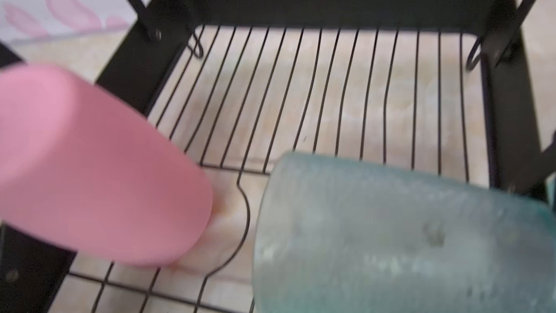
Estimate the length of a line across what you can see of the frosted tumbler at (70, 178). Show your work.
Physical size ≈ 7.5 cm
Edges: (39, 237), (115, 97)
Apparent size = sqrt((115 - 39)^2 + (237 - 97)^2) = 159 px
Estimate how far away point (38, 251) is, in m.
0.18
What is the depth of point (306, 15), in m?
0.27
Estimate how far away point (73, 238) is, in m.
0.14
